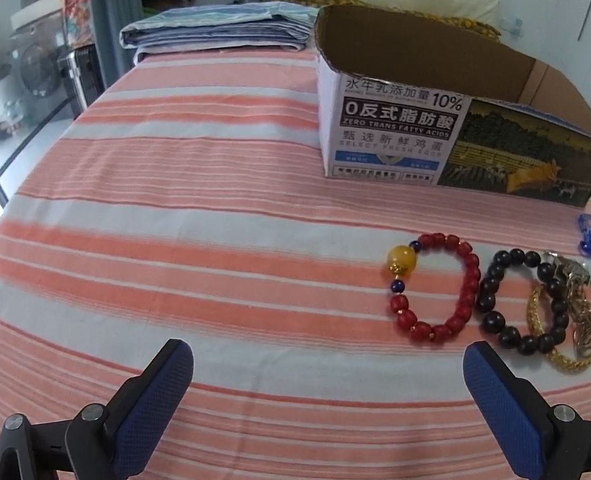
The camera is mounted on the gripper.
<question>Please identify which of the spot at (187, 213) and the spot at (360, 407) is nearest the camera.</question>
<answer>the spot at (360, 407)</answer>
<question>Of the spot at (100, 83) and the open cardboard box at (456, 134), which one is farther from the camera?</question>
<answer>the spot at (100, 83)</answer>
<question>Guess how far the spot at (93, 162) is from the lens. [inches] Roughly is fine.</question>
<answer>9 in</answer>
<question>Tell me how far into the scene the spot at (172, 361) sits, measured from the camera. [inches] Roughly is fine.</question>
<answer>4 in</answer>
